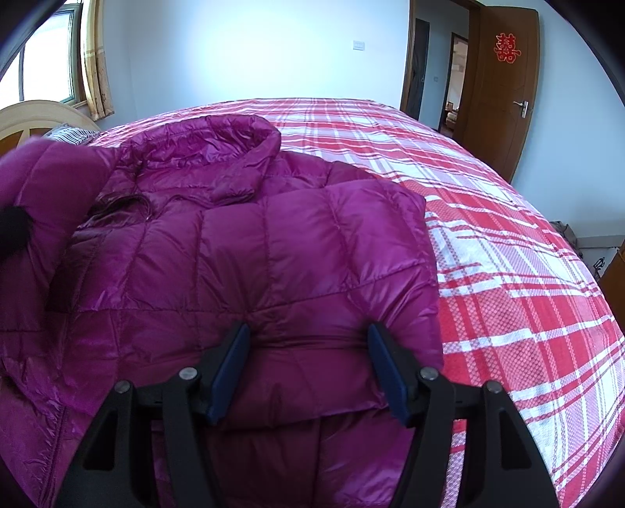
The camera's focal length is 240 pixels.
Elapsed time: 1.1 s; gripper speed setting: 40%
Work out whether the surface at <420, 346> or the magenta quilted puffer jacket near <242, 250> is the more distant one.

magenta quilted puffer jacket near <242, 250>

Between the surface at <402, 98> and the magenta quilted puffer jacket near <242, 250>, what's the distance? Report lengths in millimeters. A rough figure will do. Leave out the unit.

2288

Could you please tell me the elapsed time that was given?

The elapsed time given is 1.1 s.

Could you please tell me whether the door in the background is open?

Yes, the door in the background is open.

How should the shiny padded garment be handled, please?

Grip the fabric gently, avoiding snags

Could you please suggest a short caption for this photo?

Gripper over clothing in a bedroom

